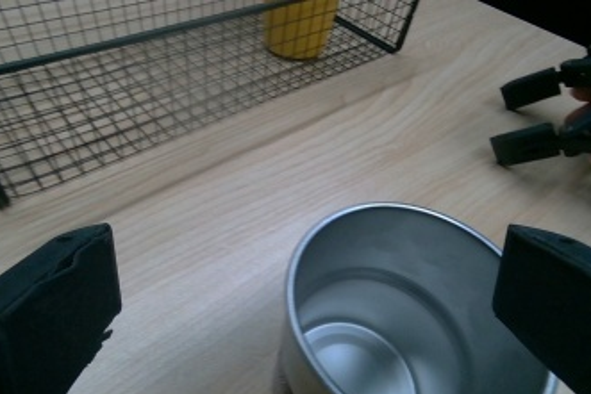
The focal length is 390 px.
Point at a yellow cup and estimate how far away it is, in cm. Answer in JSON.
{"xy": [297, 22], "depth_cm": 32.8}
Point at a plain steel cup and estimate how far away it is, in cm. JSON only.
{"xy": [402, 359], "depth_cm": 18.5}
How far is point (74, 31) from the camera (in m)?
0.359
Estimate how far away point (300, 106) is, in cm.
31.5
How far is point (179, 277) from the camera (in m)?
0.206
